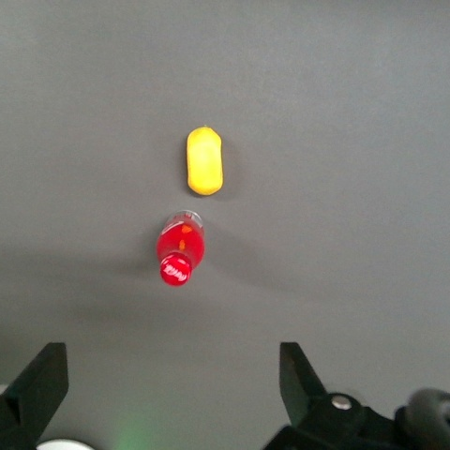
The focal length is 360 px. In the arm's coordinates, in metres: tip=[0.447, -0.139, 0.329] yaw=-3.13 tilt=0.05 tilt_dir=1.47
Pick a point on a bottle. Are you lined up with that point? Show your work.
Bottle: at (180, 246)
Where the gripper would land: (183, 249)
Gap right in the picture ≈ -0.003 m
Gap up in the picture ≈ -0.001 m
Picture right, in the arm's axes = (cos(yaw), sin(yaw)) = (cos(-3.13), sin(-3.13)) = (-1.000, -0.012)
Picture up, in the arm's axes = (-sin(yaw), cos(yaw)) = (0.012, -1.000)
Move = gap right × picture right + gap up × picture up = -0.003 × (-1.000, -0.012) + (-0.001) × (0.012, -1.000) = (0.003, 0.001) m
Goal = tip + move = (0.447, -0.139) + (0.003, 0.001) = (0.450, -0.138) m
Distance to move = √(0.003² + 0.001²) = 0.003 m
Lined up (within 0.02 m)? 0.003 < 0.02, so yes
